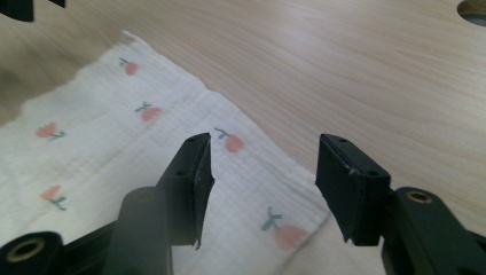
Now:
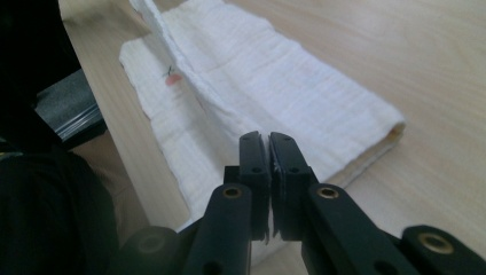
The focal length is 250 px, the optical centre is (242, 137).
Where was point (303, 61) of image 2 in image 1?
hidden
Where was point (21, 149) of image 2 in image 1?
out of view
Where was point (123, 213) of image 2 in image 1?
out of view
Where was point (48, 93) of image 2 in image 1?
out of view
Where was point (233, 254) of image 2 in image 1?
on the gripper
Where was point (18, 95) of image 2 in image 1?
out of view
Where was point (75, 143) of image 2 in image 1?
out of view
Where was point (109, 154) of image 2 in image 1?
out of view
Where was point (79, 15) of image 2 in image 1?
out of view
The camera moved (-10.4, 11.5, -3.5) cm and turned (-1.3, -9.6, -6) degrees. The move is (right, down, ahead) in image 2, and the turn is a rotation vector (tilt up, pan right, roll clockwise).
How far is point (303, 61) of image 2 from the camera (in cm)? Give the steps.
In image 1: hidden, so can't triangulate
Estimated depth ≈ 20.4 cm
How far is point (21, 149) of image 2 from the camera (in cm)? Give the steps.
In image 1: out of view, so can't triangulate
Estimated depth ≈ 46.6 cm
